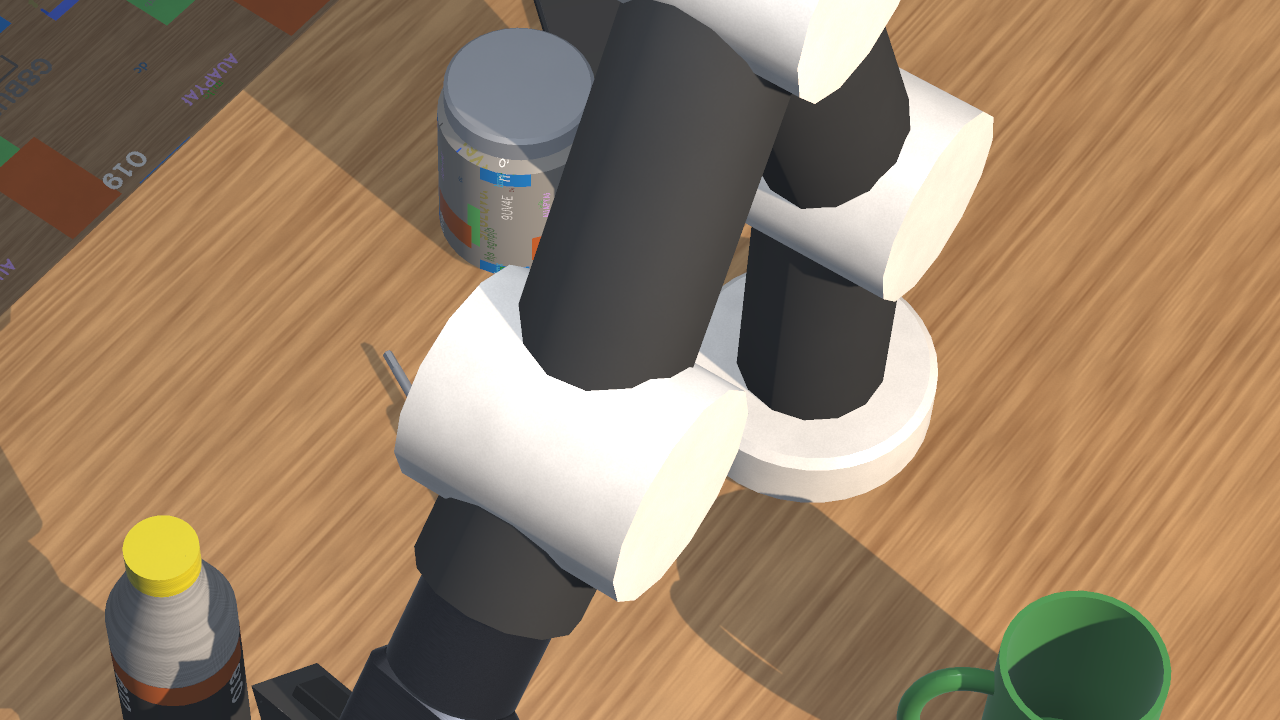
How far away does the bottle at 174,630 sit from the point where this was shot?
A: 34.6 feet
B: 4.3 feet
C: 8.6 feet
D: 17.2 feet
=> B
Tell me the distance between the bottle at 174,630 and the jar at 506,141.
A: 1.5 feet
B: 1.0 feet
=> B
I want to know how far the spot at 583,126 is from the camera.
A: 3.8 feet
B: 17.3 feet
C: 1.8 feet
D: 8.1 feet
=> A
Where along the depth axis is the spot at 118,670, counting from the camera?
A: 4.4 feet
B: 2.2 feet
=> A
